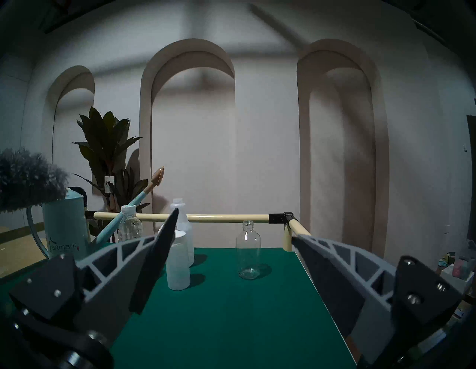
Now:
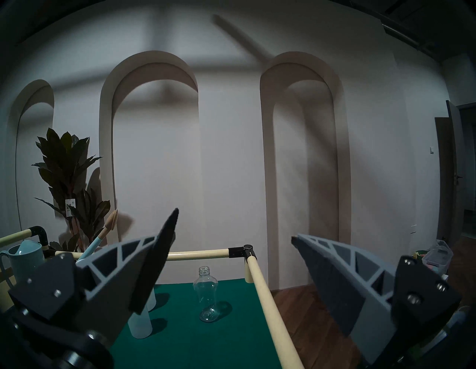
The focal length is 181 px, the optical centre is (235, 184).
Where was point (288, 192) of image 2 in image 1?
[323, 181]
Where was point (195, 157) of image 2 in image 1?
[230, 142]
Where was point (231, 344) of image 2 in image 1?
[273, 299]
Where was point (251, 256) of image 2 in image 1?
[293, 219]
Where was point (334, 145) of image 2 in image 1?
[372, 135]
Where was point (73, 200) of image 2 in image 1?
[112, 177]
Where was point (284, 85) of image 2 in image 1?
[321, 72]
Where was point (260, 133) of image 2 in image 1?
[296, 118]
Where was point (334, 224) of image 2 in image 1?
[369, 217]
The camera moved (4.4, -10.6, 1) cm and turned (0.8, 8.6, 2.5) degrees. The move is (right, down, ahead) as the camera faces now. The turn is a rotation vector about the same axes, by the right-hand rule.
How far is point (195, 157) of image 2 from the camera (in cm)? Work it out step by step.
Match in image 1: (230, 142)
Lens distortion: small
Corrected for the turn = (230, 142) rotated by (-0.8, -8.6, -2.5) degrees = (201, 145)
Parallax in y = 145 - 157 = -12 px
Pixels from centre = 145 - 184 = -39 px
Depth = (focal length × move down - pixels from centre × move ahead) / parallax = (181 × (-10.6) - (-39) × 1) / (-12) = (-1918.6 - (-39)) / (-12) = -1879.6 / (-12) = 156.6 cm
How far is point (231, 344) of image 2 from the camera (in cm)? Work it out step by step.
Match in image 1: (273, 299)
Lens distortion: too large to triangulate
Depth by eye ≈ 34.3 cm
